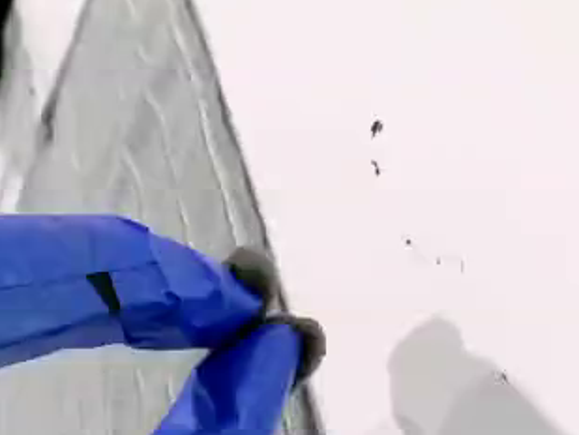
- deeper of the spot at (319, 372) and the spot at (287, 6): the spot at (287, 6)
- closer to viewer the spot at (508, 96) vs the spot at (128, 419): the spot at (508, 96)
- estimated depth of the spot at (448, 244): 15.1 cm
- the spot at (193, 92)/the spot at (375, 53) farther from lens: the spot at (193, 92)
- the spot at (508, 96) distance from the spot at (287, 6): 9.1 cm
